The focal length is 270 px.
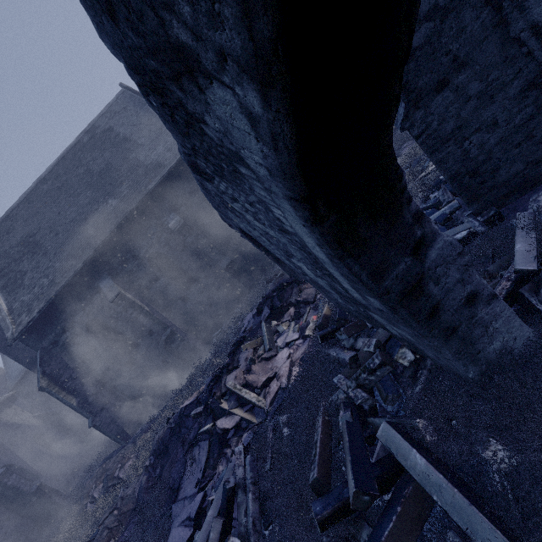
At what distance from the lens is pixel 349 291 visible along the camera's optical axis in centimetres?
337

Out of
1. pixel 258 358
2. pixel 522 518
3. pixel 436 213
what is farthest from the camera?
pixel 258 358

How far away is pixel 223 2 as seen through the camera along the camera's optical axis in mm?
730

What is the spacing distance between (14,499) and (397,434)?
20875 mm

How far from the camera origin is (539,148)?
4012mm

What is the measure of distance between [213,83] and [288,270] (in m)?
7.59

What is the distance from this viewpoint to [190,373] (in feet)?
38.8

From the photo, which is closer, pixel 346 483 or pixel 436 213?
pixel 346 483

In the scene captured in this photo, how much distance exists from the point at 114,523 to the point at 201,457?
325 cm

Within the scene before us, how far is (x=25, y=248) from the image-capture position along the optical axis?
1420 centimetres

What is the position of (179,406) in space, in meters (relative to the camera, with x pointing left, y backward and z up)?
(3.44, -10.15, -5.09)

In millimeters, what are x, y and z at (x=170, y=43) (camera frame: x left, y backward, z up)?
(399, -1076, 903)

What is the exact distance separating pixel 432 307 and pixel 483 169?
3.29m

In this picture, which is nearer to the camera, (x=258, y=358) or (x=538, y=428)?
(x=538, y=428)

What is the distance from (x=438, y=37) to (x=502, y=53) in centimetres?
87

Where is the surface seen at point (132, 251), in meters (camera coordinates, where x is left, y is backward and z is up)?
(6.85, -13.41, 0.94)

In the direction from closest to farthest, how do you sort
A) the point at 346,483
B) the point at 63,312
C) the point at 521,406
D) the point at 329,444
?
the point at 521,406, the point at 346,483, the point at 329,444, the point at 63,312

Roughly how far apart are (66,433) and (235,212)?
2508 centimetres

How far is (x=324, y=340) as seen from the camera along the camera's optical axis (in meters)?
5.25

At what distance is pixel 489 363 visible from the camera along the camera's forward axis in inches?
106

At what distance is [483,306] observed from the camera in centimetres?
255

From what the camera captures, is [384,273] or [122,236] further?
[122,236]

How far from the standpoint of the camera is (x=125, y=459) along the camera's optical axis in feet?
34.4
